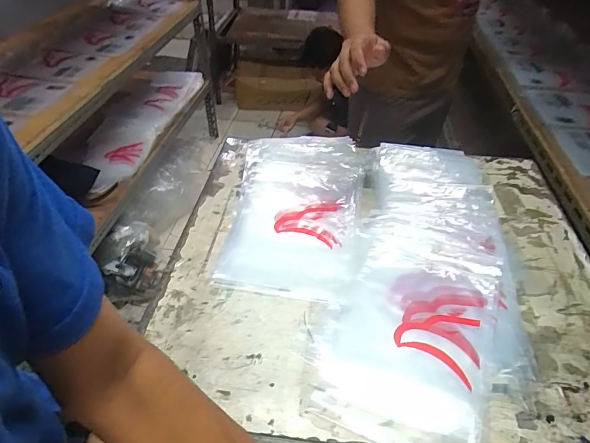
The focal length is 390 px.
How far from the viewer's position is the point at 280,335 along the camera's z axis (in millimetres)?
552

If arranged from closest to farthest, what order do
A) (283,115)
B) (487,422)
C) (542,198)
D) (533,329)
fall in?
(487,422)
(533,329)
(542,198)
(283,115)

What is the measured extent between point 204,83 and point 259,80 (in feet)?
1.368

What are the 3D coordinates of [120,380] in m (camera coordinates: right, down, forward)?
(-0.142, 0.129, 0.313)

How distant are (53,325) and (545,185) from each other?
2.891 ft

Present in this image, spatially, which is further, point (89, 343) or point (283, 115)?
point (283, 115)

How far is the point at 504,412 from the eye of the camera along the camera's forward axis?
0.478 meters

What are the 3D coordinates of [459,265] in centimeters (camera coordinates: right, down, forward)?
(26.8, 7.1, 62.6)

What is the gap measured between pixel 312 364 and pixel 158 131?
1353 mm

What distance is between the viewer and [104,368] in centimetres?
31.1

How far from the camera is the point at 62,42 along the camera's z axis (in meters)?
1.359

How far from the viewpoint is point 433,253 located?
0.645 meters

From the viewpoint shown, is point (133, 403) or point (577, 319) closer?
point (133, 403)

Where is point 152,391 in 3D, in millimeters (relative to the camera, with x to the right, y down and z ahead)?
(-118, 140, 318)

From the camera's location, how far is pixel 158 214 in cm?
171.6

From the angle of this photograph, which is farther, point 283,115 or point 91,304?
point 283,115

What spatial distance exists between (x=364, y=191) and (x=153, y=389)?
0.569 metres

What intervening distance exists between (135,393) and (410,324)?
1.268ft

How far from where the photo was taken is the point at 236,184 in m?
0.783

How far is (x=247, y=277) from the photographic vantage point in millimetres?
618

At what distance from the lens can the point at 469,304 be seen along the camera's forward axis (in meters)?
0.585

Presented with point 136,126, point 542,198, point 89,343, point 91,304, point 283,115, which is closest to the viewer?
point 91,304

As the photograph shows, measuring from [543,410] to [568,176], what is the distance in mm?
503
